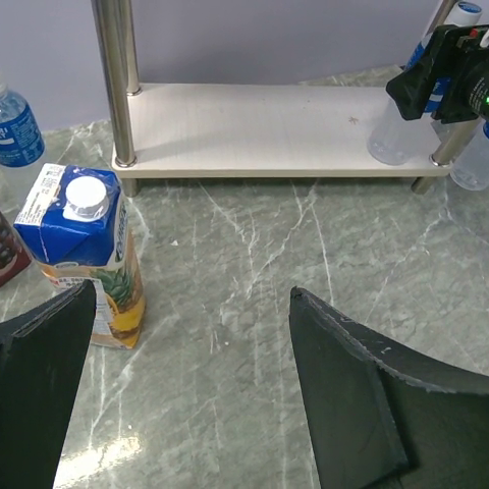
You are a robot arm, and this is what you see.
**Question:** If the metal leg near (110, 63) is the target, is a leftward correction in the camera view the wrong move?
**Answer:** No.

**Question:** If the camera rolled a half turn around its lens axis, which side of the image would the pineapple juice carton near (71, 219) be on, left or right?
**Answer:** Right.

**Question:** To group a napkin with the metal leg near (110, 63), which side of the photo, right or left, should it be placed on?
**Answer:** Left.

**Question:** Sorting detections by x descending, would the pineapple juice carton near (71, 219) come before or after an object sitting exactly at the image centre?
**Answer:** After.

